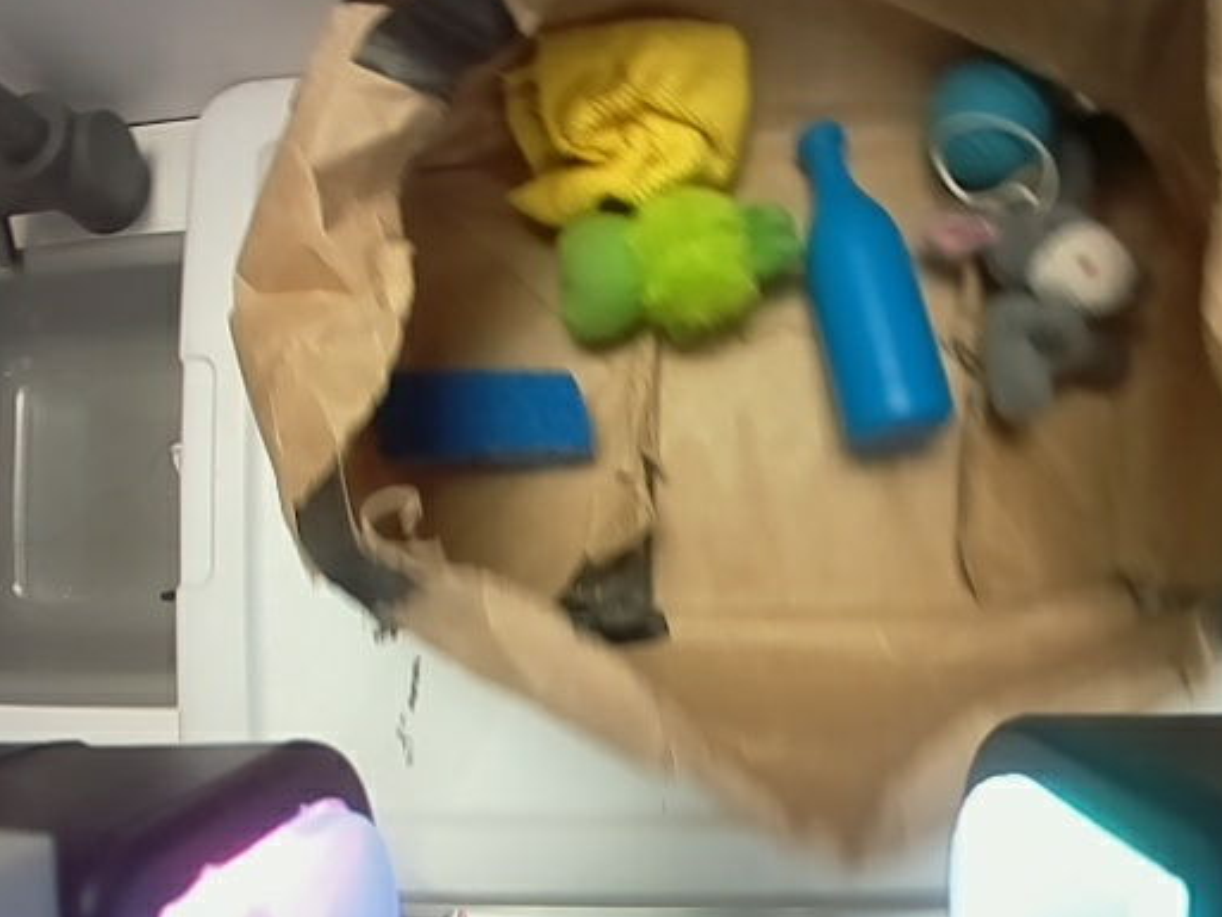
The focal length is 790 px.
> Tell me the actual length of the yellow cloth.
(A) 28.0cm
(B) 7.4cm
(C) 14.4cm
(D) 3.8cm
(B) 7.4cm
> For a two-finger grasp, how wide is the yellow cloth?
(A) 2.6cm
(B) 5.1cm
(B) 5.1cm
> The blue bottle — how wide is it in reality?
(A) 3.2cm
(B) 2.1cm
(A) 3.2cm
